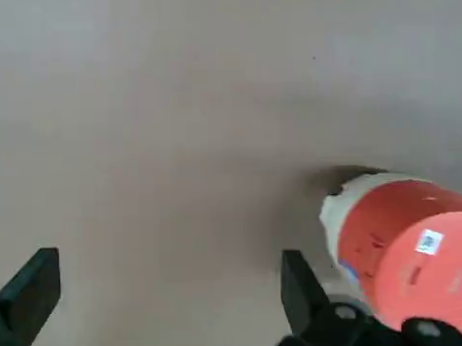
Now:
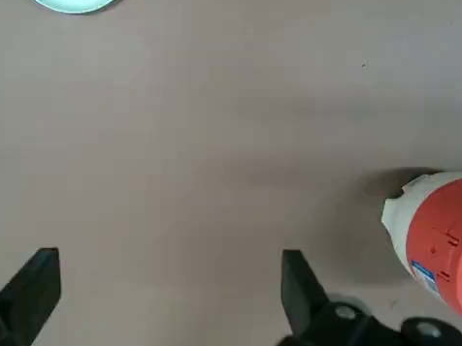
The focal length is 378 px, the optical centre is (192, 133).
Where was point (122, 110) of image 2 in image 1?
[62, 83]
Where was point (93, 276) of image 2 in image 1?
[22, 254]
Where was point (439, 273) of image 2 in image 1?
[363, 273]
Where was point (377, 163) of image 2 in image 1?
[320, 159]
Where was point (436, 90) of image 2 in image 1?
[384, 91]
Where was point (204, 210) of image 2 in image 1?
[142, 194]
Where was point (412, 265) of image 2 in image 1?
[339, 263]
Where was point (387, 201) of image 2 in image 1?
[328, 197]
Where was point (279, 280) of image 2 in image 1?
[213, 269]
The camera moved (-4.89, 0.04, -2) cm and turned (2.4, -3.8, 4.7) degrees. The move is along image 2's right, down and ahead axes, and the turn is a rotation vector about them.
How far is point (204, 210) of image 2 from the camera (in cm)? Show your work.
Match in image 1: (142, 194)
Lens distortion: small
With the camera's turn undone = (142, 194) rotated by (-2.4, 3.8, -4.7) degrees = (173, 213)
Shift in x = 173 − 204 = -31 px
Pixels from centre = 173 − 192 = -19 px
Depth = (focal length × move right − pixels from centre × move ahead) ÷ shift = (378 × (-4.89) − (-19) × (-2)) ÷ (-31) = (-1848.42 − 38) ÷ (-31) = -1886.42 ÷ (-31) = 60.9 cm
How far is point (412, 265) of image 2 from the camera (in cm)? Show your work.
Match in image 1: (339, 263)
Lens distortion: small
With the camera's turn undone = (339, 263) rotated by (-2.4, 3.8, -4.7) degrees = (383, 271)
Shift in x = 383 − 412 = -29 px
Pixels from centre = 383 − 192 = 191 px
Depth = (focal length × move right − pixels from centre × move ahead) ÷ shift = (378 × (-4.89) − 191 × (-2)) ÷ (-29) = (-1848.42 − (-382)) ÷ (-29) = -1466.42 ÷ (-29) = 50.6 cm
